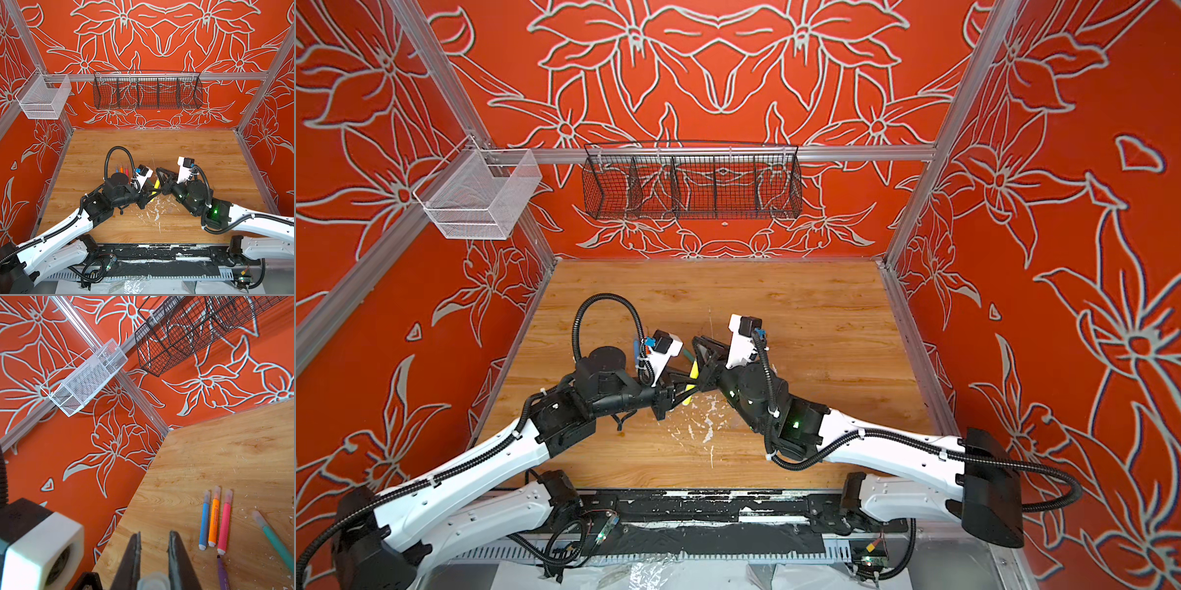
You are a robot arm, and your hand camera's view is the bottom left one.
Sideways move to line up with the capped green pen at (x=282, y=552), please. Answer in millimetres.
Right 207 mm.
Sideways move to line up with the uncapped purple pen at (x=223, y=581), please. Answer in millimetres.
Right 122 mm.
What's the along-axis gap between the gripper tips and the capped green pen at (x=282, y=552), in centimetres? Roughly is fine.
Around 13 cm.
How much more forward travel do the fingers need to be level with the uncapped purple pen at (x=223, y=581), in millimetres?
Around 122 mm.
